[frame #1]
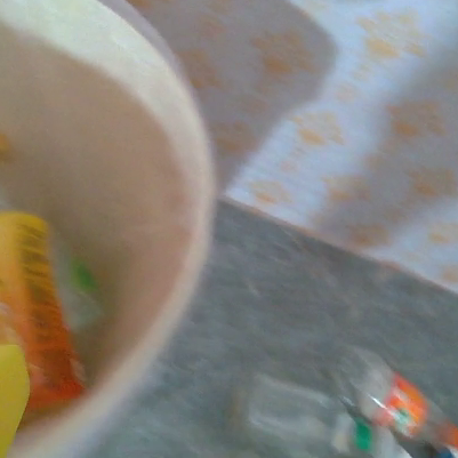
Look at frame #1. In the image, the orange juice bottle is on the left.
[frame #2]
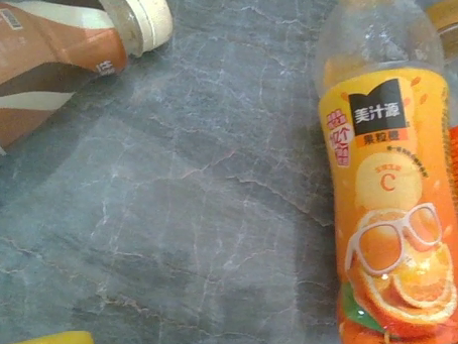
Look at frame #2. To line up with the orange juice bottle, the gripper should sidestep right.
